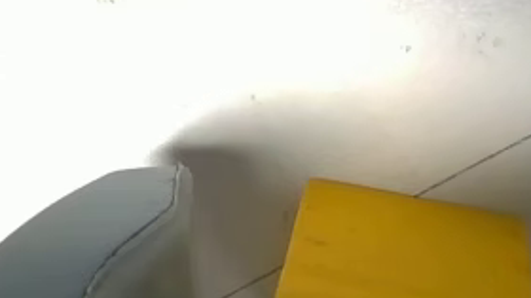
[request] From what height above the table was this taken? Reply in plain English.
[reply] The lens's height over the table is 0.13 m.
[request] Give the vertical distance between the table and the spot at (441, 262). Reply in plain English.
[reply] Measured up from the table, the spot at (441, 262) is at 0.02 m.
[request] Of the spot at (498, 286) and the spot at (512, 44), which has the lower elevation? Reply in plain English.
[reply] Of the spot at (498, 286) and the spot at (512, 44), the spot at (512, 44) is lower.
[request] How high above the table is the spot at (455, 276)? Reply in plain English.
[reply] Measured up from the table, the spot at (455, 276) is at 0.02 m.
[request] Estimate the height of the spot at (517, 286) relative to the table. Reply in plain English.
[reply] Relative to the table, the height of the spot at (517, 286) is 0.02 m.
